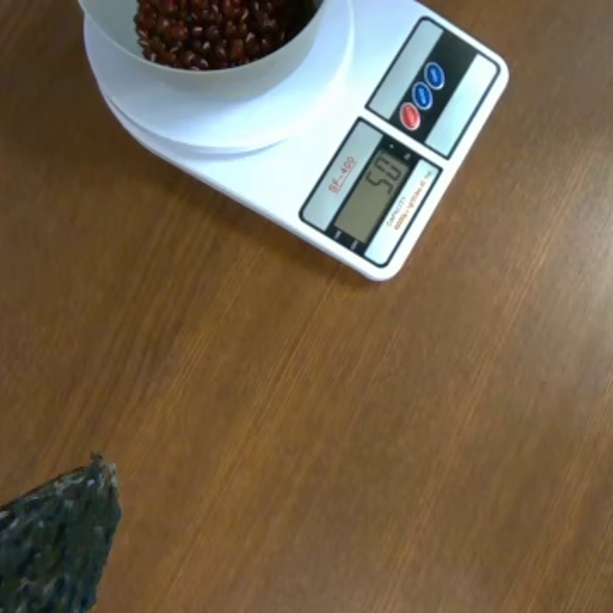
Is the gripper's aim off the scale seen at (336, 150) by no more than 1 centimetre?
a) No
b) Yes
a) No

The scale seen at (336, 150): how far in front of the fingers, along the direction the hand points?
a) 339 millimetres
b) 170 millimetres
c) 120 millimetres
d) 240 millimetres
d) 240 millimetres

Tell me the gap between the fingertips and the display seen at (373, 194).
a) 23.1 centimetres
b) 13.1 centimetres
a) 23.1 centimetres

